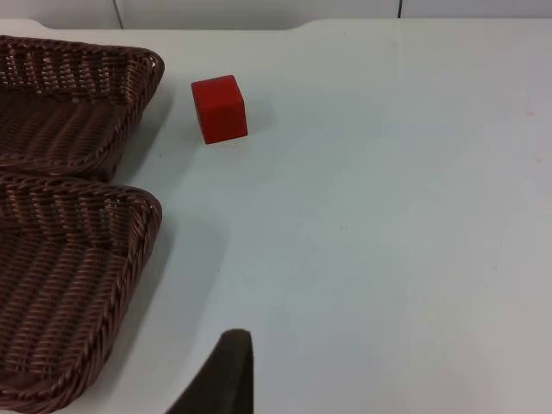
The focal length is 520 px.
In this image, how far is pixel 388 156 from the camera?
55.3 cm

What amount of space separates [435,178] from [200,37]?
1.277 feet

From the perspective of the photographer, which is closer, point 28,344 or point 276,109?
point 28,344

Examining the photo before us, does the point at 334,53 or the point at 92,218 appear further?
the point at 334,53

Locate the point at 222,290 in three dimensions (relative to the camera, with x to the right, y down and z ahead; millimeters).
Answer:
(-45, 60, 457)

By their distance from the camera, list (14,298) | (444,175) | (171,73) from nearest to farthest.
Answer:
(14,298) < (444,175) < (171,73)

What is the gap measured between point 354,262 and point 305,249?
46 mm

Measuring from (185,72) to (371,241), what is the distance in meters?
0.350

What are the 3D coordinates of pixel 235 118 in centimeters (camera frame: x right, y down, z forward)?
(-4.3, -11.2, 56.7)

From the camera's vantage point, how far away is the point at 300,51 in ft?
2.267

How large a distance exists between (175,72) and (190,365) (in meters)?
0.406

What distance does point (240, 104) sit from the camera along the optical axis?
21.85 inches

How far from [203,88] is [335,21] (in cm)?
26.6

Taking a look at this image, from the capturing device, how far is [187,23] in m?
0.767

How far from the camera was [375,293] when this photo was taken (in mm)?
446

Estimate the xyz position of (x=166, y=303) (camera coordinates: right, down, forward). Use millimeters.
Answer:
(-93, 70, 452)

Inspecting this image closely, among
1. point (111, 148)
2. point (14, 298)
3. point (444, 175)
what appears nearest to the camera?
point (14, 298)

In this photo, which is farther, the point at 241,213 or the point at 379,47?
the point at 379,47

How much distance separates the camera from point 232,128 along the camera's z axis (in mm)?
575

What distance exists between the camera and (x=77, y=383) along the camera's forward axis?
34.8cm

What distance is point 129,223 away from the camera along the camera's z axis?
457 millimetres

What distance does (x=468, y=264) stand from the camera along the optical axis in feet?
1.510

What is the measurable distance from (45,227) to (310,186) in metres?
0.253
